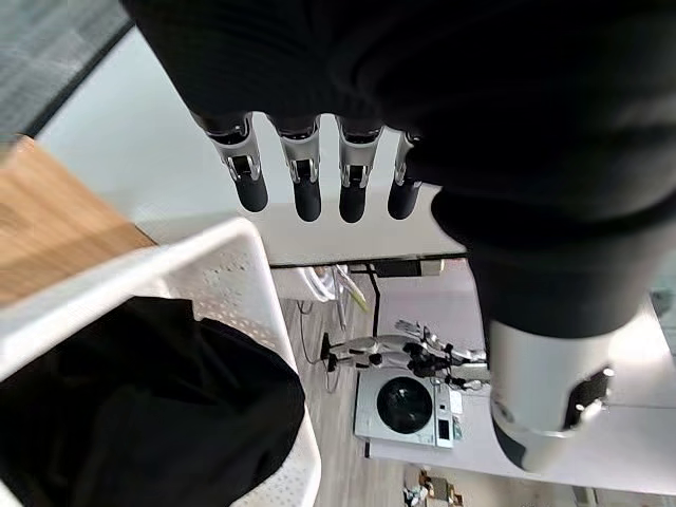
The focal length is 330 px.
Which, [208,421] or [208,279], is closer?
[208,421]

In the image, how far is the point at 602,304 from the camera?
0.066 metres

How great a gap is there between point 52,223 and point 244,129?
0.311 metres

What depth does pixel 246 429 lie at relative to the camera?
24.5 centimetres

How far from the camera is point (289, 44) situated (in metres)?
0.062

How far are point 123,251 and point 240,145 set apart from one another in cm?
34.1

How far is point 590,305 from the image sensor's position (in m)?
0.067

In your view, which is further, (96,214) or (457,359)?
(457,359)

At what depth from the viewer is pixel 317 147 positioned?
0.459 feet

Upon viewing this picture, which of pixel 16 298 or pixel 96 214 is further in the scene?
pixel 96 214

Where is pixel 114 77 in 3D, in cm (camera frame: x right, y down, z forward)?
(-50.7, -42.8, 72.6)

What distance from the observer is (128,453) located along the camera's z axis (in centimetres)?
19.1

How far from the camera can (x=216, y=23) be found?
0.060 metres

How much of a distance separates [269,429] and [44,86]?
1232mm

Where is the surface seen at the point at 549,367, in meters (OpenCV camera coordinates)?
(0.052, 0.024, 0.085)

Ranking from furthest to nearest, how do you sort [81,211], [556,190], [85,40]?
[85,40] > [81,211] > [556,190]

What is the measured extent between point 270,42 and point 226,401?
0.790 ft

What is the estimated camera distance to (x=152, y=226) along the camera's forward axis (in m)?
0.393

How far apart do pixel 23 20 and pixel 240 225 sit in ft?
3.815

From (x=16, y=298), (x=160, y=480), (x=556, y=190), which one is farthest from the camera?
(x=16, y=298)

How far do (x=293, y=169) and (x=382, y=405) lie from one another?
2058 millimetres

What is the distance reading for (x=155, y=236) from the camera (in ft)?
1.323

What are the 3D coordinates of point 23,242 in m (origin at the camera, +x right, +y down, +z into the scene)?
(-0.286, -0.027, 0.293)
